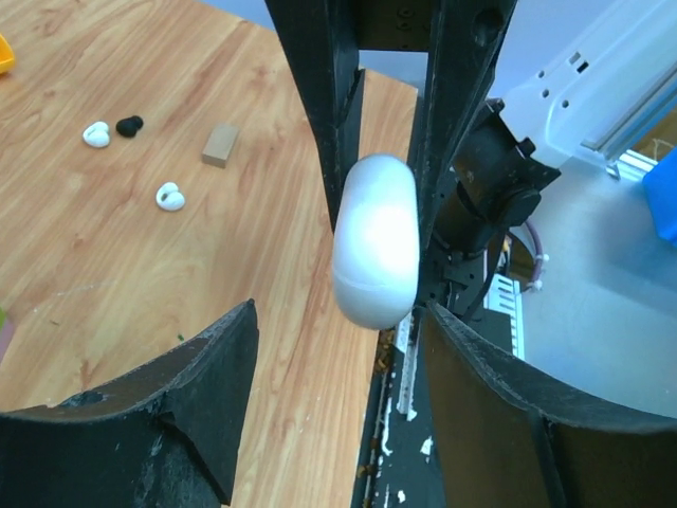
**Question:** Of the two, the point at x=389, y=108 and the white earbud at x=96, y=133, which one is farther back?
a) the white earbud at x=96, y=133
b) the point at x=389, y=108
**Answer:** b)

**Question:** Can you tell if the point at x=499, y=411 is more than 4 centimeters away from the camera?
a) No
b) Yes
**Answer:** b)

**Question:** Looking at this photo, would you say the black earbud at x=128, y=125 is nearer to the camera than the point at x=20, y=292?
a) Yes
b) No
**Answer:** b)

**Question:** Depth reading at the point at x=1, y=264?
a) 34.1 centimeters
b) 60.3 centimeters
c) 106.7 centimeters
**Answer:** a)

